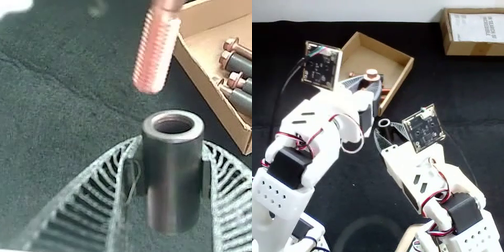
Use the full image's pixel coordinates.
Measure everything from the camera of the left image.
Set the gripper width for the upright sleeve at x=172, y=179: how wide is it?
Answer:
Best guess: 20 mm.
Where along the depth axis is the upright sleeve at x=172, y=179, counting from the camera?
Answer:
The depth is 121 mm.
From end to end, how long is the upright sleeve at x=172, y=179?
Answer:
Around 44 mm long.
